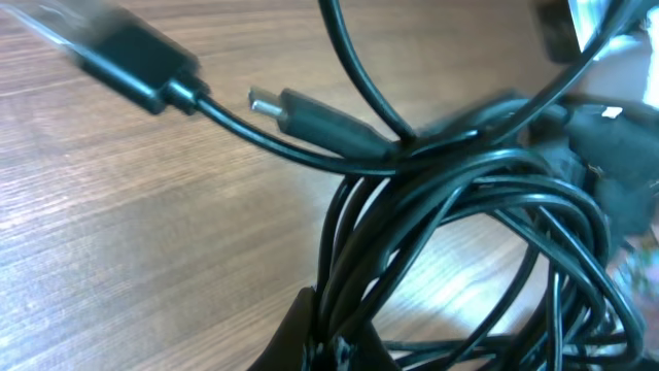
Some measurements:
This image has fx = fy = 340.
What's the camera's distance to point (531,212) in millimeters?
Roughly 100 mm from the viewpoint.
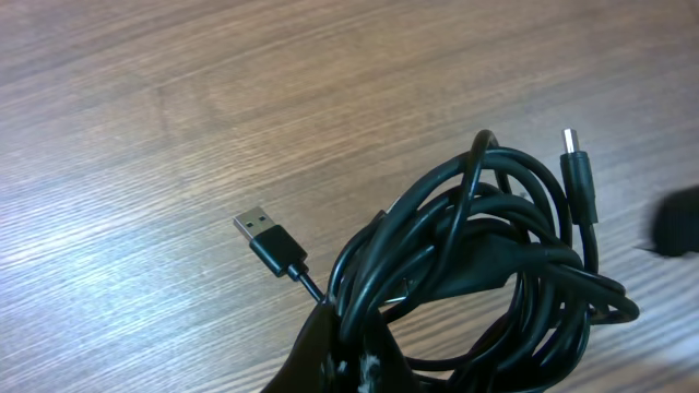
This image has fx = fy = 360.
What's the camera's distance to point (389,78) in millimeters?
Roughly 292 mm from the viewpoint.
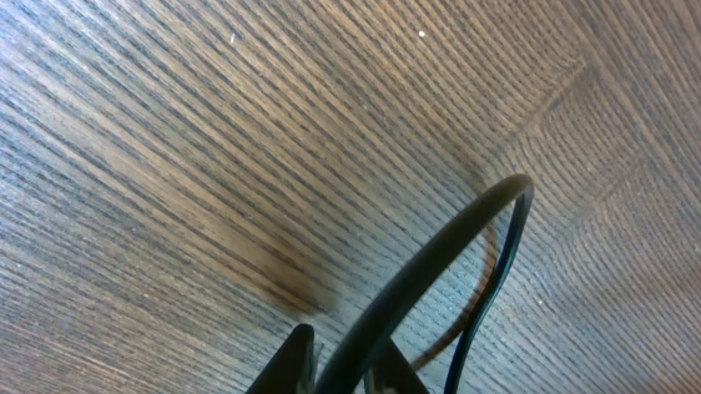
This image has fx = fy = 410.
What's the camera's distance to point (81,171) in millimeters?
Roughly 82 mm from the viewpoint.
